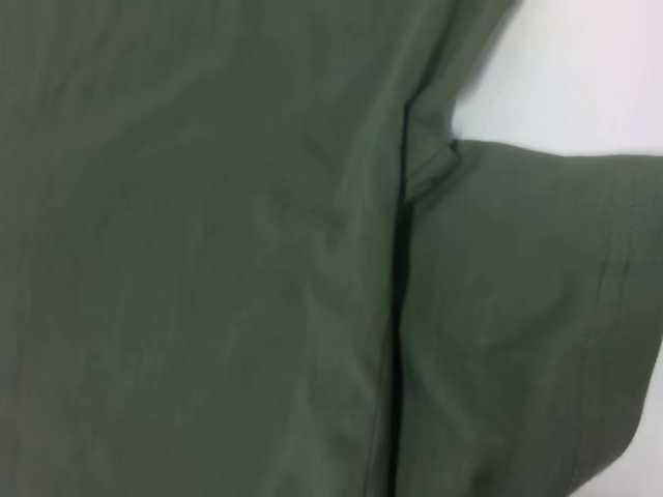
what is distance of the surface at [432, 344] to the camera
22.1 cm.

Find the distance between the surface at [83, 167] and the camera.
30.7 cm.

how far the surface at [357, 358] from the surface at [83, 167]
17.3 cm.

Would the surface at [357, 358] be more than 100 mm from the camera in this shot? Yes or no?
Yes.

